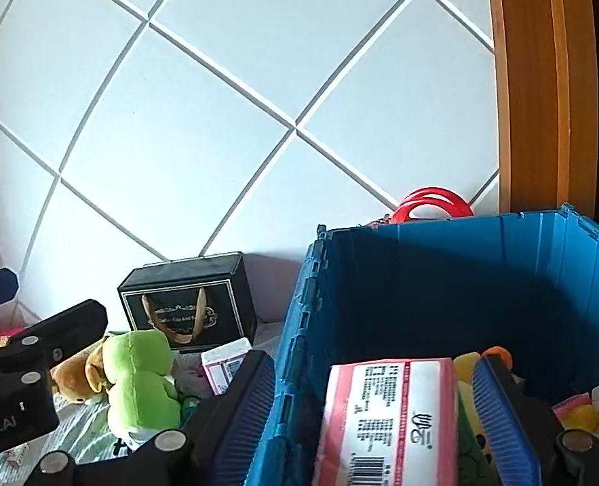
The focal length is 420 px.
Estimate how far from the lens the surface at 58,150 is.
Options: 45 cm | 89 cm

89 cm

I wonder if the surface at 513,322 is further away from the camera than the surface at 435,197.
Options: Yes | No

No

Please identify which of the surface at 436,322 and the surface at 169,168 is nearest the camera.
Options: the surface at 169,168 | the surface at 436,322

the surface at 436,322

How far is the surface at 254,280 from me, looking through this camera?
Options: 99 cm | 51 cm | 190 cm | 27 cm

99 cm

